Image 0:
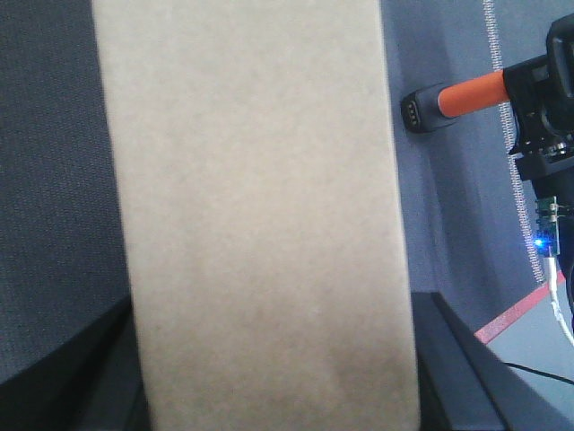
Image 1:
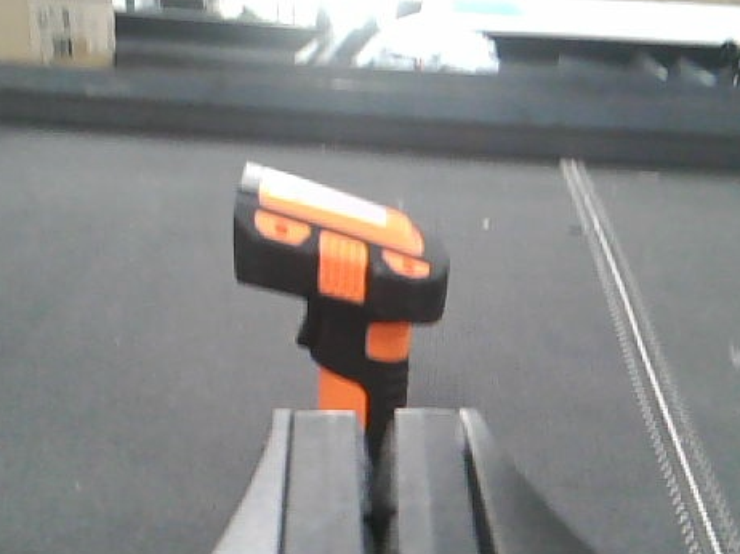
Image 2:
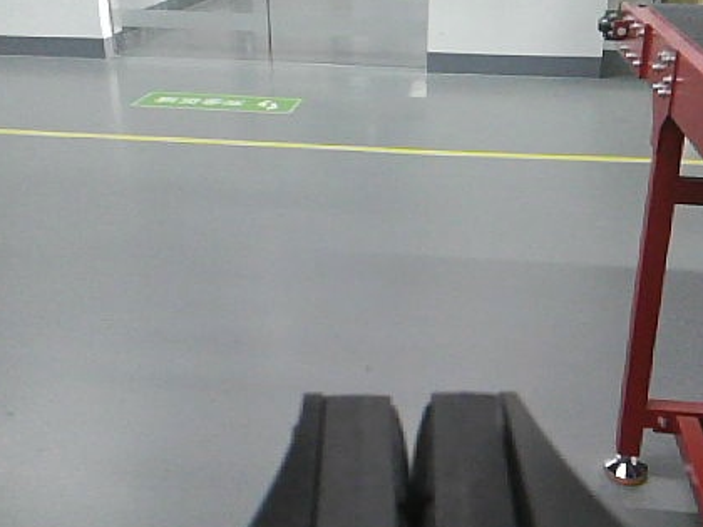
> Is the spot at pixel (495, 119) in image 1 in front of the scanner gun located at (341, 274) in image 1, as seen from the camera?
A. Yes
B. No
B. No
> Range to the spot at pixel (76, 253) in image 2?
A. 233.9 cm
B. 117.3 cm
A. 233.9 cm
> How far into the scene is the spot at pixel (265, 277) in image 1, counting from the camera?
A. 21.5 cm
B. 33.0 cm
B. 33.0 cm
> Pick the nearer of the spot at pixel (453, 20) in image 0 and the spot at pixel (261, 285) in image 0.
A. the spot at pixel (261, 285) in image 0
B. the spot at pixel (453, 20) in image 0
A. the spot at pixel (261, 285) in image 0
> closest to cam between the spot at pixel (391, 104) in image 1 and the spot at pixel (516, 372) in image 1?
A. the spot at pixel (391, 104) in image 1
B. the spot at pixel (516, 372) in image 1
B. the spot at pixel (516, 372) in image 1
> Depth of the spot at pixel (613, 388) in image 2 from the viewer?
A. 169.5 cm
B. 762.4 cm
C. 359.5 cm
A. 169.5 cm
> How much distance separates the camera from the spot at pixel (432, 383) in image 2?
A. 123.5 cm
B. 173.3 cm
B. 173.3 cm
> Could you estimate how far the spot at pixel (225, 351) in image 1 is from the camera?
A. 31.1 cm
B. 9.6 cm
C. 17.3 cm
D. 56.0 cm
D. 56.0 cm
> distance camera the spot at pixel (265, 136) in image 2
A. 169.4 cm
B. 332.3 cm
B. 332.3 cm
